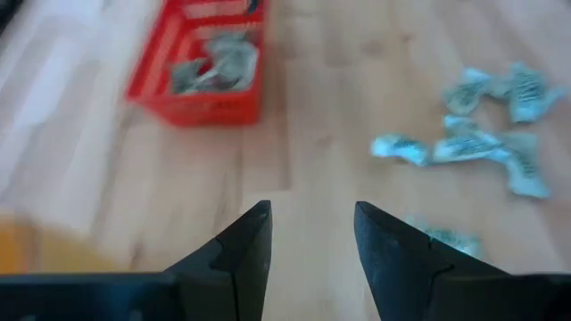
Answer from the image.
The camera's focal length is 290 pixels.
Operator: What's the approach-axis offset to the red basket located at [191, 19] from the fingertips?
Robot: approximately 26.4 centimetres
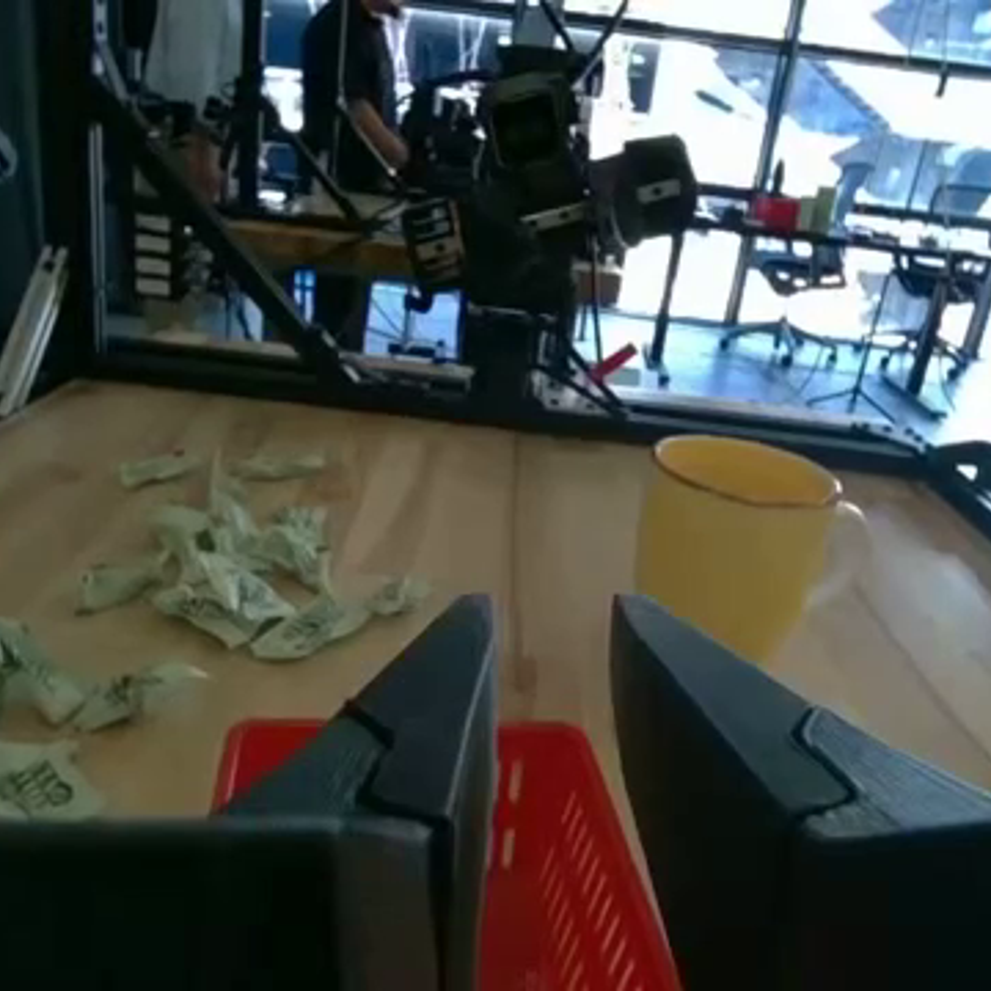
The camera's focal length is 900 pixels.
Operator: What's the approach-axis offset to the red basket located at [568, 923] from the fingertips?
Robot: approximately 10.7 centimetres
